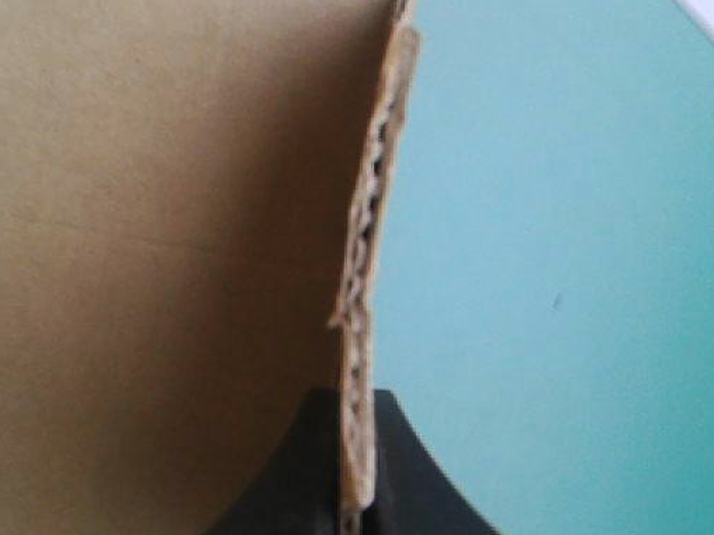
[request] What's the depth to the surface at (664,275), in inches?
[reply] Roughly 11.0 in.
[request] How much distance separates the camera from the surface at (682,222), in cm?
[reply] Roughly 28.4 cm.
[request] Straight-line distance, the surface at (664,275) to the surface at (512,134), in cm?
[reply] Roughly 9.4 cm.
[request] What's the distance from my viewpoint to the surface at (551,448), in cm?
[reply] Roughly 25.4 cm.
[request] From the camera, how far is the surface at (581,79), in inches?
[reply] Roughly 9.9 in.
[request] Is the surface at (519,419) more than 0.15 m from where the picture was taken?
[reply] Yep.
